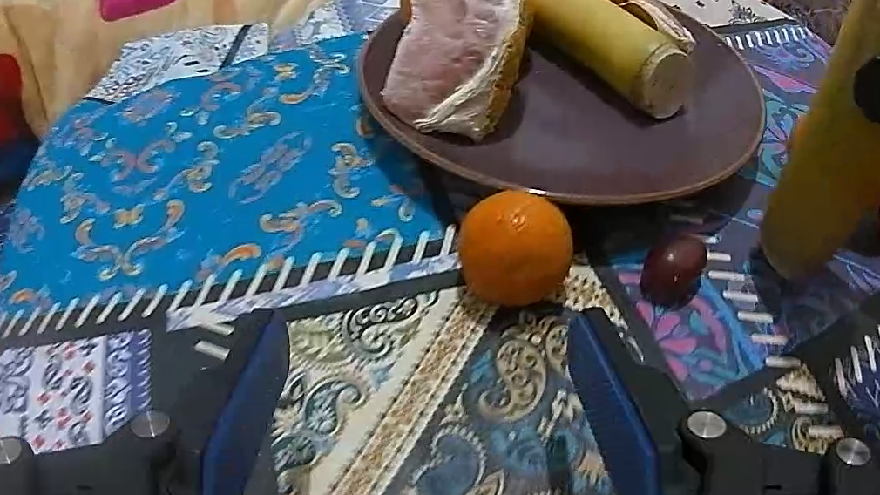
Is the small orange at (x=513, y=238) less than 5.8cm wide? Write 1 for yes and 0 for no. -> 1
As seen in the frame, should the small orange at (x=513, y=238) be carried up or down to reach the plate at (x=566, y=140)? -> Up.
